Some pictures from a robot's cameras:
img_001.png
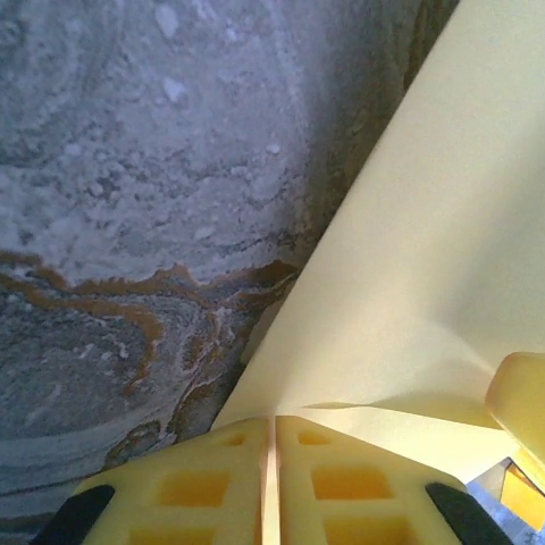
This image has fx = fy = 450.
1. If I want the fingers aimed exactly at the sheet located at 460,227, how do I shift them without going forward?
Right: 4.5 centimetres / up: 3.6 centimetres.
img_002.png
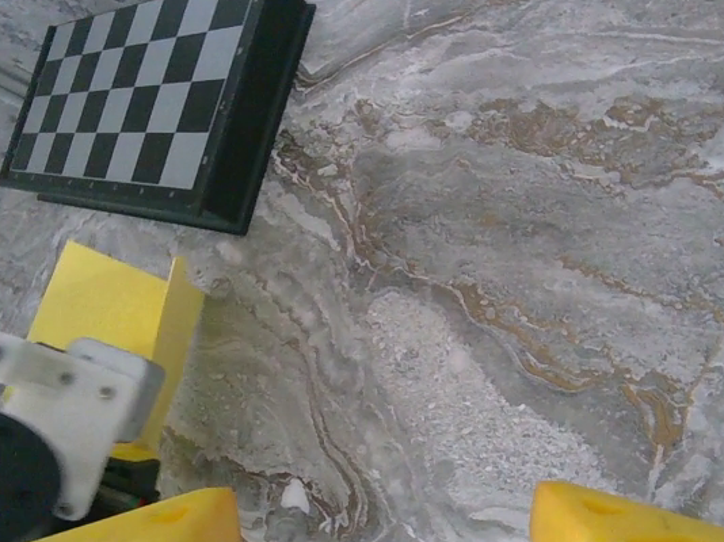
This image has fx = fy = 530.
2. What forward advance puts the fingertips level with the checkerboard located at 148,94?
37.9 centimetres.
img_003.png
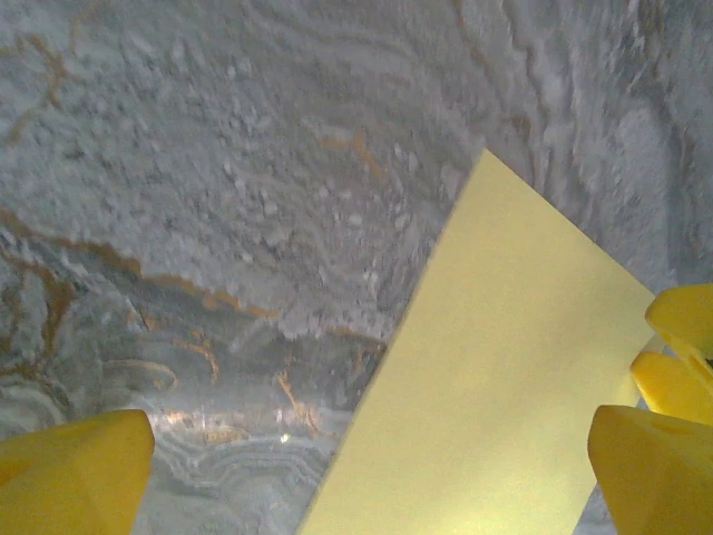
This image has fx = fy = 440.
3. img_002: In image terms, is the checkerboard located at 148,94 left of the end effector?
Yep.
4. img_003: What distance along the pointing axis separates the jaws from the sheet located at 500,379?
7.1 centimetres.
